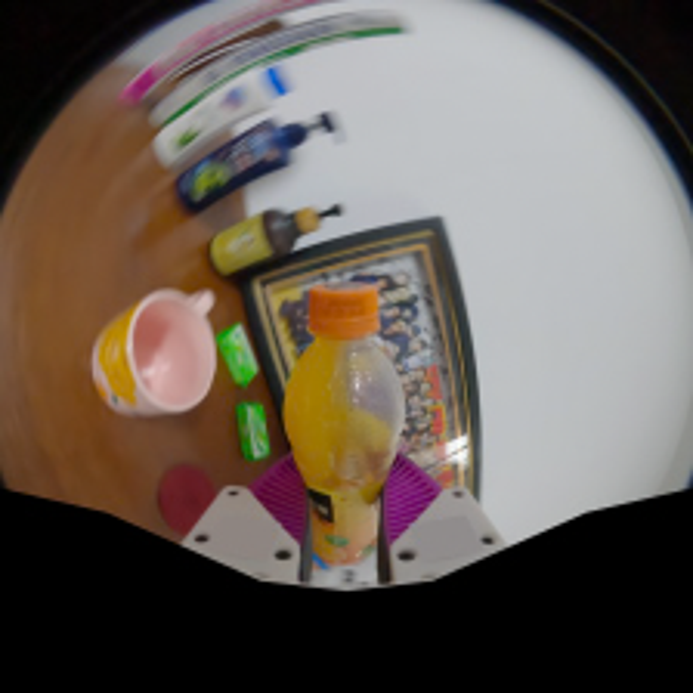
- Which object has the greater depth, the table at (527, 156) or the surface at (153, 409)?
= table at (527, 156)
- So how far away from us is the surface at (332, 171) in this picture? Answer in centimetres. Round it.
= 45
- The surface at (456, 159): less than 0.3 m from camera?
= Nope.
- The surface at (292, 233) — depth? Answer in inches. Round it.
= 13
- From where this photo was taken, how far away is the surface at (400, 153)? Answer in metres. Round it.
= 0.42
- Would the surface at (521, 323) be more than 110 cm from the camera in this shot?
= Nope.
